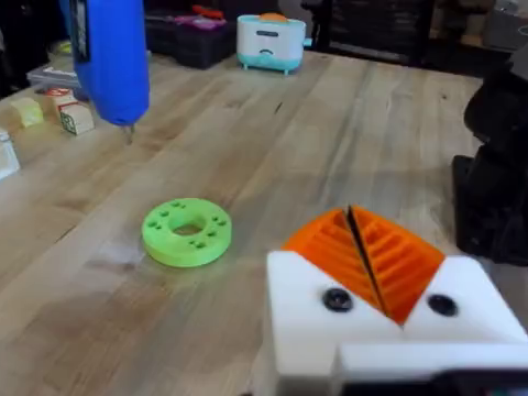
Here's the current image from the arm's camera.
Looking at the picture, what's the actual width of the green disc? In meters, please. about 0.086 m
